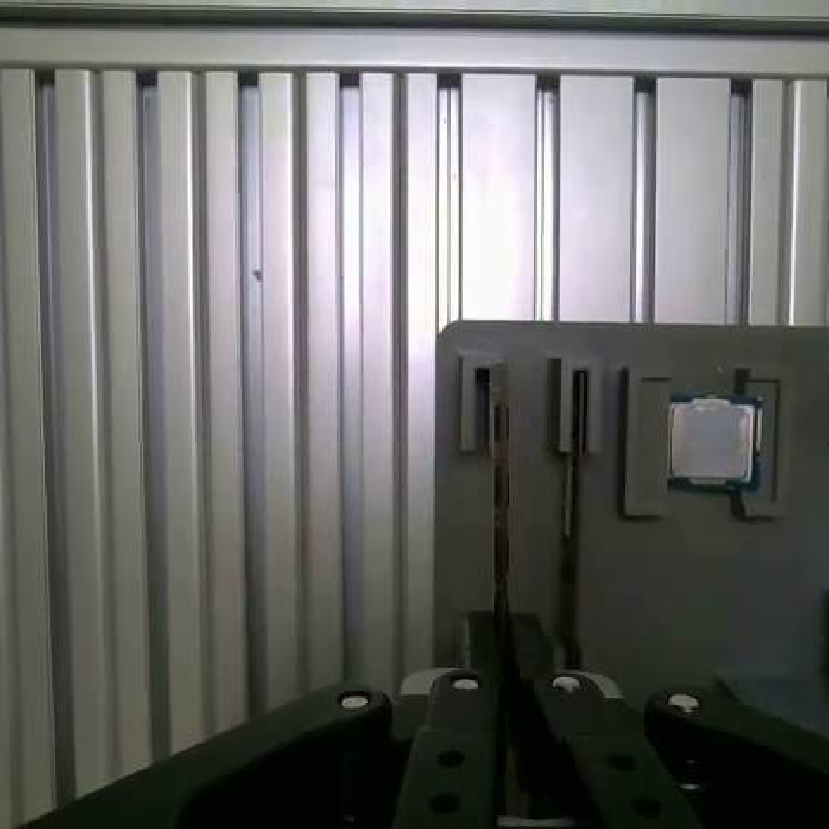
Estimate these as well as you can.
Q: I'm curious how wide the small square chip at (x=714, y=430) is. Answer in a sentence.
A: The breadth of the small square chip at (x=714, y=430) is about 3.4 centimetres.
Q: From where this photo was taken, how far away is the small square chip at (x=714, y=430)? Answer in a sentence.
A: From the viewpoint of this photo, the small square chip at (x=714, y=430) is 26.4 centimetres away.
